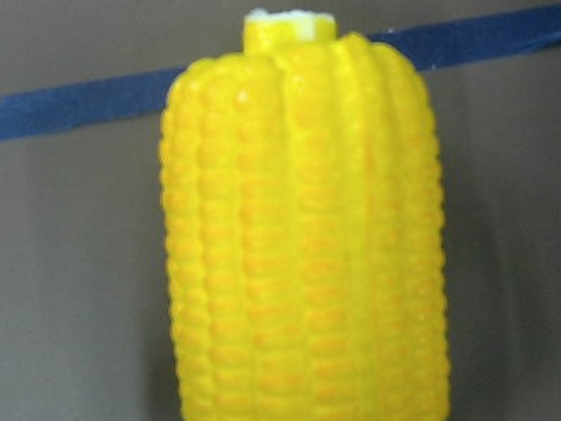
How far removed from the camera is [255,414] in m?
0.105

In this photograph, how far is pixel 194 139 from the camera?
4.25 inches

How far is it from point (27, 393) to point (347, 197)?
0.089 metres

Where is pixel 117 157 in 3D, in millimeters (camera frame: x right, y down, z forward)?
(-36, -12, 143)

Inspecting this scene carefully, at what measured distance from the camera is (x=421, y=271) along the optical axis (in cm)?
11.1

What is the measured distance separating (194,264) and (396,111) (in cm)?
4.2

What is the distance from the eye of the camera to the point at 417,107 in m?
0.112

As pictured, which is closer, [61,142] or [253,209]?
[253,209]

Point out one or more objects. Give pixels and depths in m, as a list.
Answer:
- cob (303,303): 0.103 m

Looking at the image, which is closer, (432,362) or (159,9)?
(432,362)

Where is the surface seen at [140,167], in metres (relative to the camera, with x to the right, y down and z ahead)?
(-0.031, -0.009, 0.144)

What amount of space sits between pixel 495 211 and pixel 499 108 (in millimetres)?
23

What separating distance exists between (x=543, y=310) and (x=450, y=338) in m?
0.023

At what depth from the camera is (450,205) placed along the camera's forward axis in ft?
0.493

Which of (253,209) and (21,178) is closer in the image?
(253,209)

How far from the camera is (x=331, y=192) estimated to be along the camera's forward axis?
0.103 m

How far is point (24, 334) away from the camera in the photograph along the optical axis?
0.468 ft

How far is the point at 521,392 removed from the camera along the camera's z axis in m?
0.154
